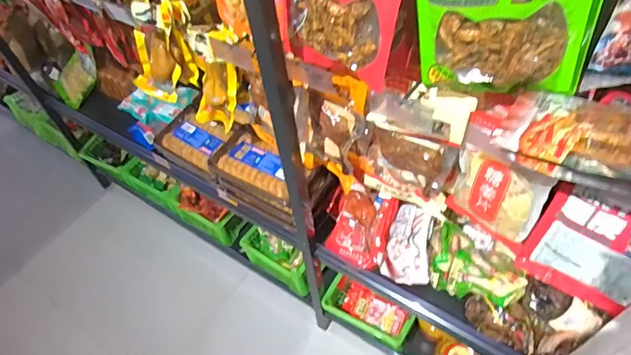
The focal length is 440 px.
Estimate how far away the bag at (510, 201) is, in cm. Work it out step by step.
Edge pixels: (455, 180), (541, 212)
Real span ≈ 15.0 cm
Apparent span = √((541 − 455)² + (212 − 180)²) = 92 px
Distance = focal length × real span ÷ apparent span = 440 × 15.0 ÷ 92 = 71.7 cm
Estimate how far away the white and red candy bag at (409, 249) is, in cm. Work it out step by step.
Edge pixels: (408, 203), (403, 284)
Real span ≈ 18.7 cm
Apparent span = √((408 − 403)² + (284 − 203)²) = 81 px
Distance = focal length × real span ÷ apparent span = 440 × 18.7 ÷ 81 = 101.6 cm
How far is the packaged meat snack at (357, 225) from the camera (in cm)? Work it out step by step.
Edge pixels: (381, 194), (352, 264)
Real span ≈ 18.4 cm
Apparent span = √((381 − 352)² + (264 − 194)²) = 76 px
Distance = focal length × real span ÷ apparent span = 440 × 18.4 ÷ 76 = 106.5 cm
